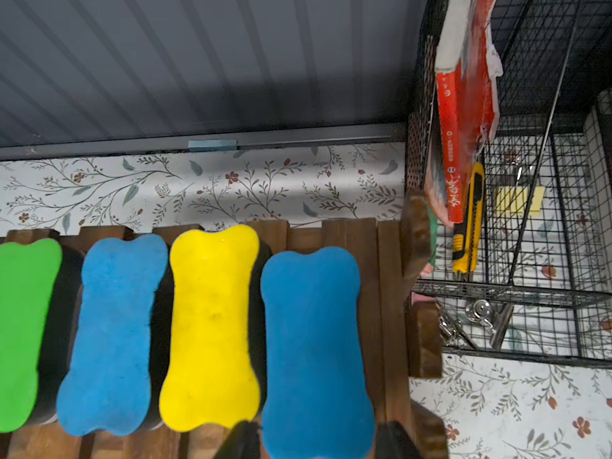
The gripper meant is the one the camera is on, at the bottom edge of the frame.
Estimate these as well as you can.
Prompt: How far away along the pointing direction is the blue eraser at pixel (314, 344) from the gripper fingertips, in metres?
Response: 0.036

